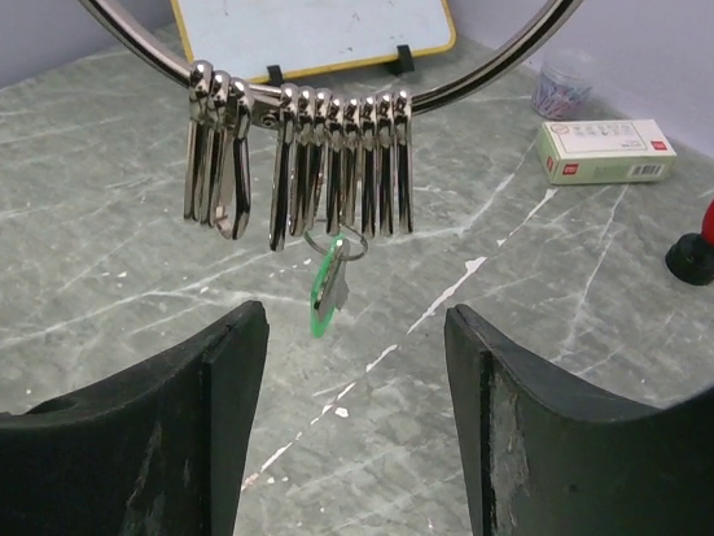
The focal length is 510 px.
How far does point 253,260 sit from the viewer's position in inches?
16.36

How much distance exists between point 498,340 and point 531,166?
0.424 metres

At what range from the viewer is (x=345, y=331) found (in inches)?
14.87

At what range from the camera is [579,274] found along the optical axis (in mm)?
414

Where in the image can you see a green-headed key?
[328, 287]

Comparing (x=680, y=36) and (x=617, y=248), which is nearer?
(x=617, y=248)

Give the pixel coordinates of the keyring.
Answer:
[134,33]

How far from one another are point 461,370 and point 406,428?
0.230 m

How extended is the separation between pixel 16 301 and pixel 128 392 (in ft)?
1.235

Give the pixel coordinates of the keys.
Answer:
(341, 165)

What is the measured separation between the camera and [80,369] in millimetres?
356

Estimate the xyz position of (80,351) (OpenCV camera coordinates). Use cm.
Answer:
(-19.4, 5.8, 36.4)

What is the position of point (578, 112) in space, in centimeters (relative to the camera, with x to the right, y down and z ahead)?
(23.8, -16.7, 53.3)

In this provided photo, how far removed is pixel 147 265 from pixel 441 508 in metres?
0.282

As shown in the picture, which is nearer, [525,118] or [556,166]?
[556,166]

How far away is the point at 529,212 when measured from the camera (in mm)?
454

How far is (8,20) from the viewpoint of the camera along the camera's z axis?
0.536 metres

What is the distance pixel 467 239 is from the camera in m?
0.434

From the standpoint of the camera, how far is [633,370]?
1.189 ft

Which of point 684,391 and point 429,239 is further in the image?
point 429,239
